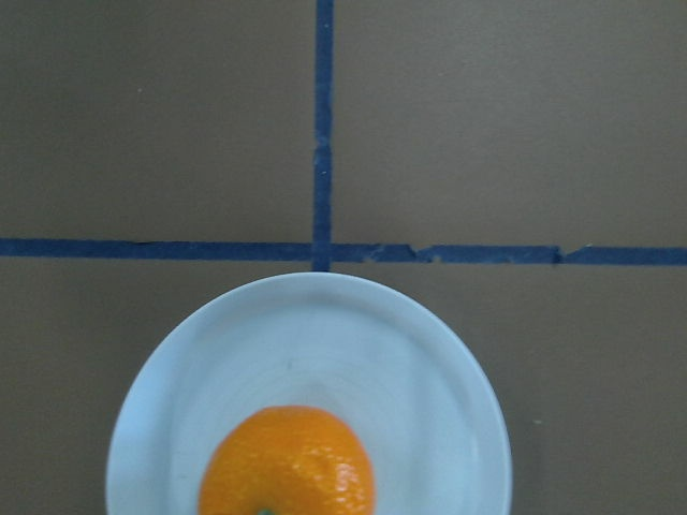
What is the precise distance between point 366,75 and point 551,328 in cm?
17.1

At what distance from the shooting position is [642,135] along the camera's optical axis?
0.28 meters

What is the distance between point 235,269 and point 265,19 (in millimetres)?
145

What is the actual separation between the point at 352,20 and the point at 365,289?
15.6 cm

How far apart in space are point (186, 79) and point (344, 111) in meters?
0.09

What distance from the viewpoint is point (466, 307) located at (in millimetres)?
262

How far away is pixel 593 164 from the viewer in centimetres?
27.3

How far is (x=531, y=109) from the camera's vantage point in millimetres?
277

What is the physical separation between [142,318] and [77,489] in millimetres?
90

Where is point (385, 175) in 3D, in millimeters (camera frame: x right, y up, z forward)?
(22, 44, 272)

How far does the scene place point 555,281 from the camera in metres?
0.26

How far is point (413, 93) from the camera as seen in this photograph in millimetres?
279

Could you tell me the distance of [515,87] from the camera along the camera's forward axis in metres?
0.28

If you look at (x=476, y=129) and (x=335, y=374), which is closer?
(x=335, y=374)

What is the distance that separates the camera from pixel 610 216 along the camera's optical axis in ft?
0.88

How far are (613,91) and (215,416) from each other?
279 mm

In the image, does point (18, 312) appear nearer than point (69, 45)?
Yes

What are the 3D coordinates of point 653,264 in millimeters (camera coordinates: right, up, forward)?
(165, -5, 266)

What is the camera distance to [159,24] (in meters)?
0.28

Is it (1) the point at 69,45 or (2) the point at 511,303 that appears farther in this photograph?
(1) the point at 69,45

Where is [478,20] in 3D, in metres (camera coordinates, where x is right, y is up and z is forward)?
(0.077, 0.135, 0.285)
